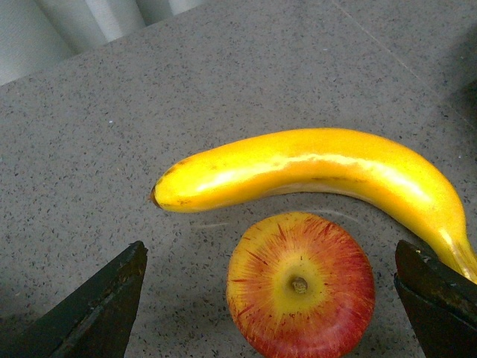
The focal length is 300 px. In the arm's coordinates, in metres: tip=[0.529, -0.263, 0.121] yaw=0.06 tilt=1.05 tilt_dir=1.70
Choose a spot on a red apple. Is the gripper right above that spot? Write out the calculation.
Red apple: pixel (301, 284)
Where the gripper would land: (265, 266)
Error right in the image: about 0.015 m
Error up in the image: about -0.007 m
Image right, in the arm's axes = (cos(yaw), sin(yaw)) = (cos(0.06), sin(0.06)) = (0.998, 0.060)
Image up, in the arm's axes = (-sin(yaw), cos(yaw)) = (-0.060, 0.998)
Move = error right * image right + error up * image up = 0.015 * (0.998, 0.060) + (-0.007) * (-0.060, 0.998) = (0.015, -0.006) m
New position = tip + move = (0.529, -0.263) + (0.015, -0.006) = (0.544, -0.269) m
Distance to move = sqrt(0.015^2 + (-0.006)^2) = 0.016 m
Lined up (within 0.02 m)? 0.016 < 0.02, so yes
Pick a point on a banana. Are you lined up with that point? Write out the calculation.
Banana: pixel (313, 168)
Where the gripper would land: (265, 266)
Error right in the image: about 0.030 m
Error up in the image: about 0.062 m
Image right, in the arm's axes = (cos(yaw), sin(yaw)) = (cos(0.06), sin(0.06)) = (0.998, 0.060)
Image up, in the arm's axes = (-sin(yaw), cos(yaw)) = (-0.060, 0.998)
Move = error right * image right + error up * image up = 0.030 * (0.998, 0.060) + 0.062 * (-0.060, 0.998) = (0.026, 0.064) m
New position = tip + move = (0.529, -0.263) + (0.026, 0.064) = (0.555, -0.199) m
Distance to move = sqrt(0.026^2 + 0.064^2) = 0.069 m
Lined up (within 0.02 m)? 0.069 >= 0.02, so no
